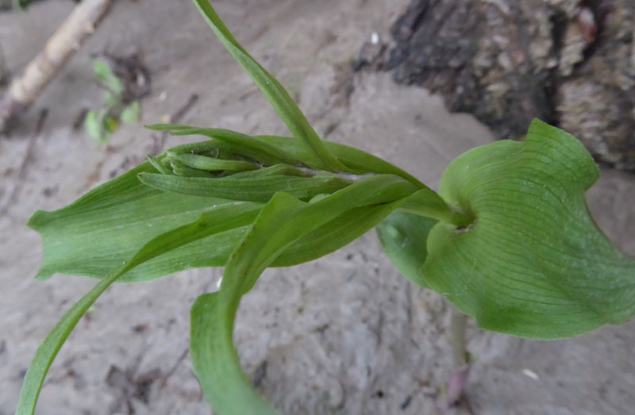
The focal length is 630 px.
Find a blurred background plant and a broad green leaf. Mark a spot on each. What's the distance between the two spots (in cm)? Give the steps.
Blurred background plant: pixel (117, 94), depth ≈ 31.5 cm
Broad green leaf: pixel (155, 214), depth ≈ 14.1 cm
Gap in the image plane ≈ 8.6 cm
Depth gap = 31.5 − 14.1 = 17.4 cm
Total distance = √(gap in the image plane² + depth gap²) = √(8.6² + 17.4²) = 19.4 cm
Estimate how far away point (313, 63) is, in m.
0.27
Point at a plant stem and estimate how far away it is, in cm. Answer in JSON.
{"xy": [459, 363], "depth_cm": 17.6}
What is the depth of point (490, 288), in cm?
13.7
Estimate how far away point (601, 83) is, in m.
0.19
